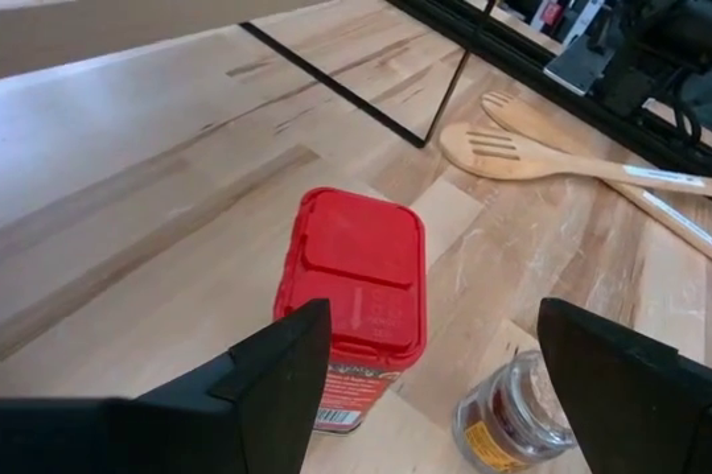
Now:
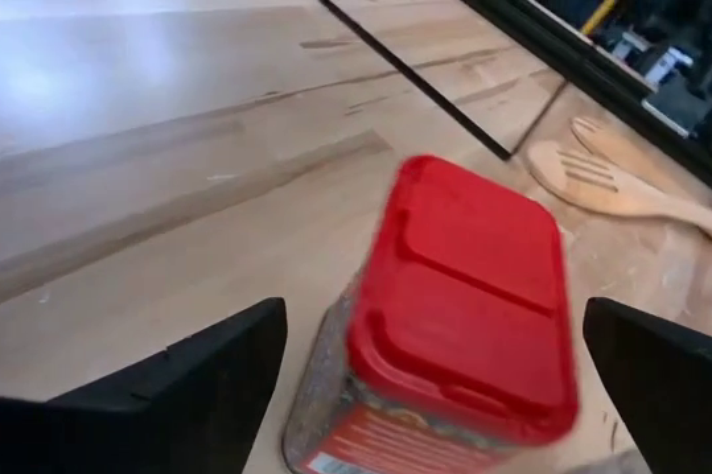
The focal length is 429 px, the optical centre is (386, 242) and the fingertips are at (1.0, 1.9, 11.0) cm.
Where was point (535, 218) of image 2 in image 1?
[402, 221]
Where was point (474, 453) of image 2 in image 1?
[368, 380]
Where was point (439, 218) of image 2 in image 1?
[328, 237]
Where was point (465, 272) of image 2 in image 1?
[347, 271]
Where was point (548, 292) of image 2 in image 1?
[408, 273]
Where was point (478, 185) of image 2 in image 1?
[357, 205]
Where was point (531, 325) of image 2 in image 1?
[393, 297]
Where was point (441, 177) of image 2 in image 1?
[329, 205]
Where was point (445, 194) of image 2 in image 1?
[332, 217]
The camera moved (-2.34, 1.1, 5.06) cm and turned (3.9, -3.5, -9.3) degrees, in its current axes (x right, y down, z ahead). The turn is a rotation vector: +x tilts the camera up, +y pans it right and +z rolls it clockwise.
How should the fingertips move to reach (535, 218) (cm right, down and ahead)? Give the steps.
Match in image 1: (402, 221)
Lens distortion: small
Without the rotation = (402, 221) rotated by (-3.9, 3.5, 9.3) degrees = (429, 255)
Disparity in x = 429 − 535 = -106 px
Pixels from centre = 429 − 386 = 43 px
Depth = (focal length × move right − pixels from centre × move ahead) / disparity = (429 × (-2.34) − 43 × 5.06) / (-106) = (-1003.86 − 217.58) / (-106) = -1221.44 / (-106) = 11.5 cm
Right of the camera = (x − centre x) × depth / focal length = (535 − 386) × 11.5 / 429 = 4.0 cm
Down from the camera = (y − centre y) × depth / focal length = (218 − 242) × 11.5 / 429 = -0.6 cm
Offset = (right, down, depth) − fingertips = (4.0, -0.6, 11.5) − (1.0, 1.9, 11.0) = (3.0, -2.5, 0.5) cm
Would closing now pinch that exact spot? no
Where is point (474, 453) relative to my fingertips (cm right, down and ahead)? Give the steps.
Match in image 1: (368, 380)
Lens distortion: small
Without the rotation = (368, 380) rotated by (-3.9, 3.5, 9.3) degrees = (369, 410)
Disparity in x = 369 − 474 = -105 px
Pixels from centre = 369 − 386 = -17 px
Depth = (focal length × move right − pixels from centre × move ahead) / disparity = (429 × (-2.34) − (-17) × 5.06) / (-105) = (-1003.86 − (-86.02)) / (-105) = -917.84 / (-105) = 8.7 cm
Right of the camera = (x − centre x) × depth / focal length = (474 − 386) × 8.7 / 429 = 1.8 cm
Down from the camera = (y − centre y) × depth / focal length = (453 − 242) × 8.7 / 429 = 4.3 cm
Offset = (right, down, depth) − fingertips = (1.8, 4.3, 8.7) − (1.0, 1.9, 11.0) = (0.8, 2.4, -2.3) cm
Would closing now pinch that exact spot? maybe
